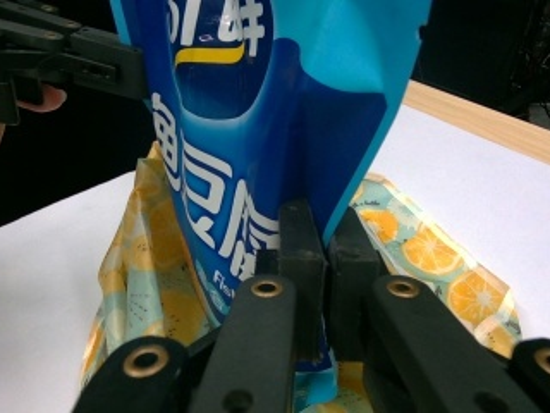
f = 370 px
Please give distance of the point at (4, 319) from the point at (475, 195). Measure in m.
About 0.402 m.
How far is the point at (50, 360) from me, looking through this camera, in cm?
The camera is 26.0 cm from the point at (50, 360).
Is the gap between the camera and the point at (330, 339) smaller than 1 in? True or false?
False.
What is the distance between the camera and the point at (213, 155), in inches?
The depth is 4.8 in.
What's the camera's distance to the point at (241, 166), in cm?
Somewhere near 10.8 cm.
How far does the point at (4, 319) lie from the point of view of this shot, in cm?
Its depth is about 29.0 cm.
